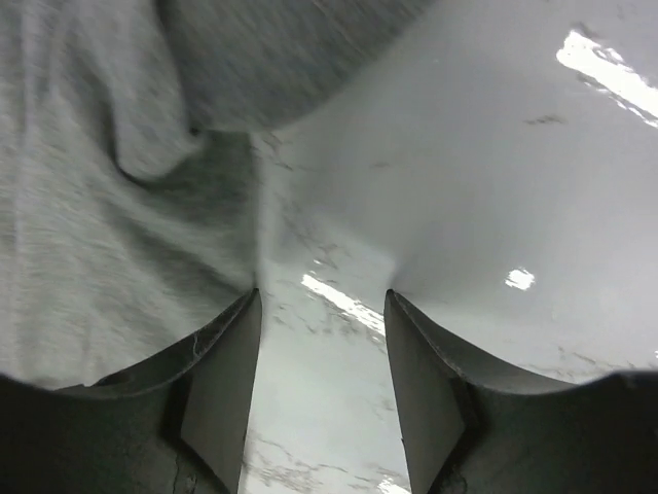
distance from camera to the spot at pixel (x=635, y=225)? Around 111 millimetres
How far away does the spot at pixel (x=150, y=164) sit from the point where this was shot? Around 134 millimetres
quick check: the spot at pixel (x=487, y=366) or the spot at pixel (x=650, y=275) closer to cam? The spot at pixel (x=487, y=366)
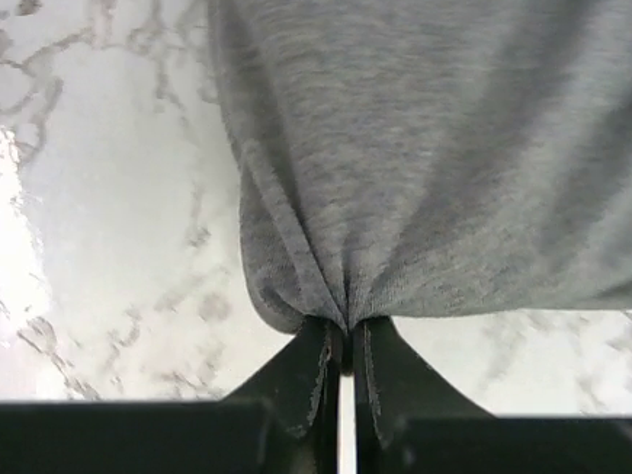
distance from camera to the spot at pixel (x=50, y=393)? Around 226 millimetres
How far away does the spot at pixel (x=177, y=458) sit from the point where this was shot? Around 33 millimetres
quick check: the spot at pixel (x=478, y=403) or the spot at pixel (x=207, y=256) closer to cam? The spot at pixel (x=207, y=256)
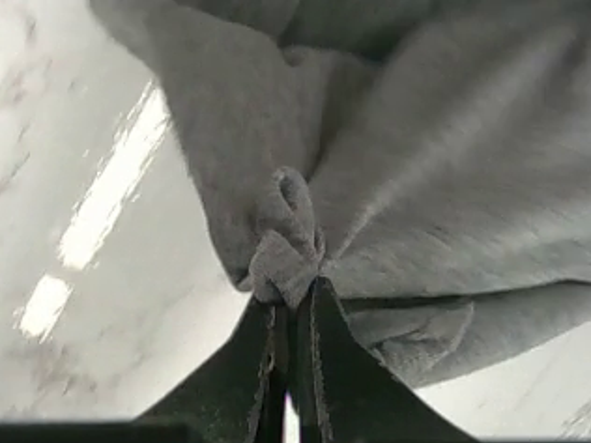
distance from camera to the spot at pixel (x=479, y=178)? Around 273 millimetres
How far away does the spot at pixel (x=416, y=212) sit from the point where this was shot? Around 265 millimetres
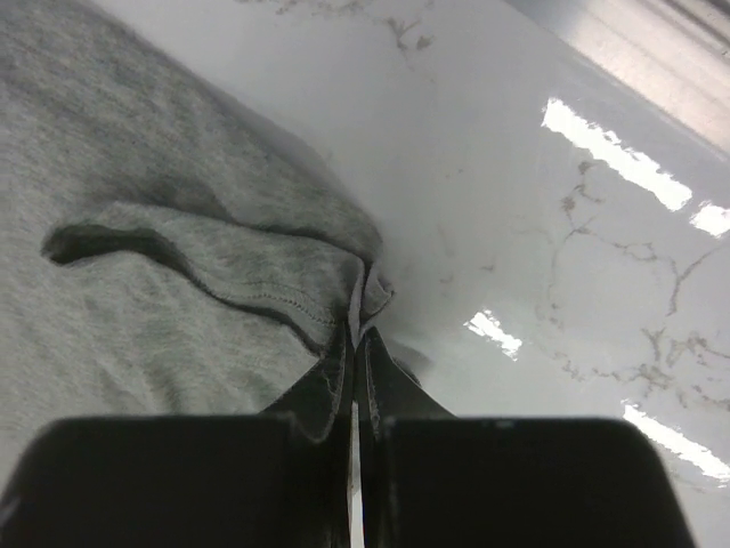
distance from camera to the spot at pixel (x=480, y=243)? Around 129 millimetres
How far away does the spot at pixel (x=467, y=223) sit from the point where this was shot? Around 128 millimetres
